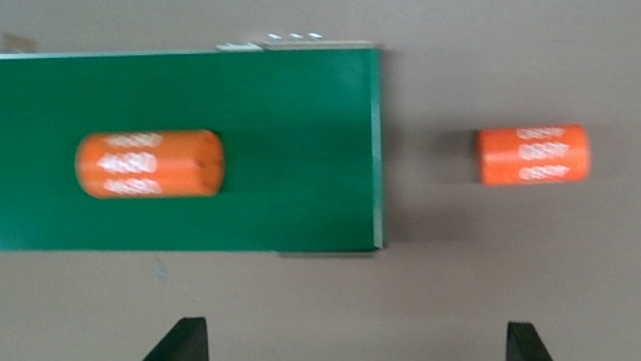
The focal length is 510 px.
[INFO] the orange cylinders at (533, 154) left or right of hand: right
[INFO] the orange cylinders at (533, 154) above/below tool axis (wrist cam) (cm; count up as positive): 3
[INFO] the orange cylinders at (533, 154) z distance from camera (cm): 38
